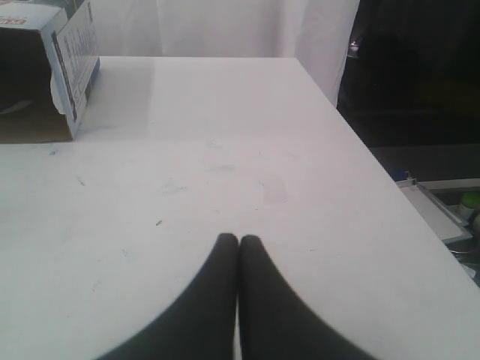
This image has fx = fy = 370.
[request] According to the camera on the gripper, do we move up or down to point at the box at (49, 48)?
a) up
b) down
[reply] a
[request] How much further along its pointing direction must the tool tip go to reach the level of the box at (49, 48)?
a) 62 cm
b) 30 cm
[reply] b
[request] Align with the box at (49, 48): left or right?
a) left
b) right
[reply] a
